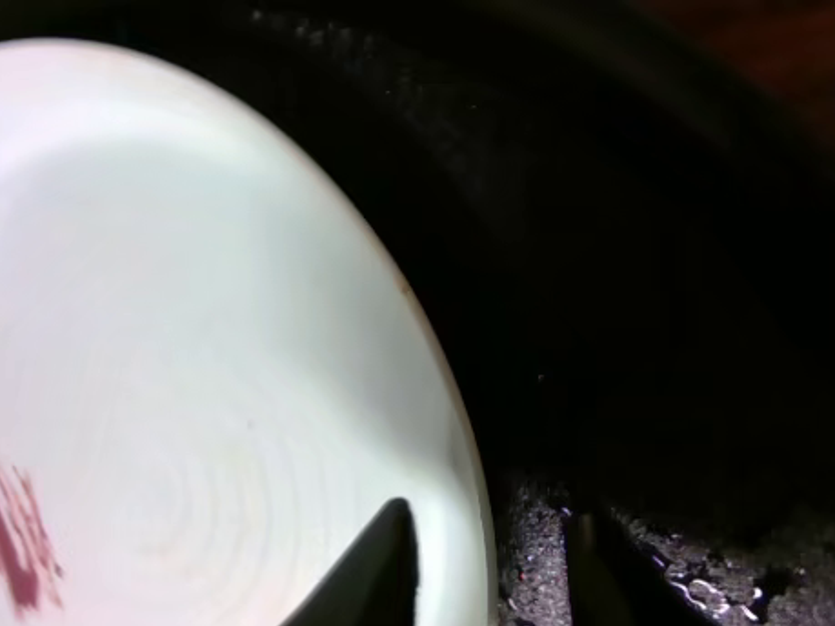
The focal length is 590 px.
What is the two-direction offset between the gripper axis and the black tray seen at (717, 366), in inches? right 1.6 inches; up 0.9 inches
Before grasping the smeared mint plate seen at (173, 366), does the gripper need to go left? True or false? true
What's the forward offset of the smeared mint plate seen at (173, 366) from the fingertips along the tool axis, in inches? 1.6 inches
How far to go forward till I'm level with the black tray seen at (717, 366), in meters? 0.015 meters
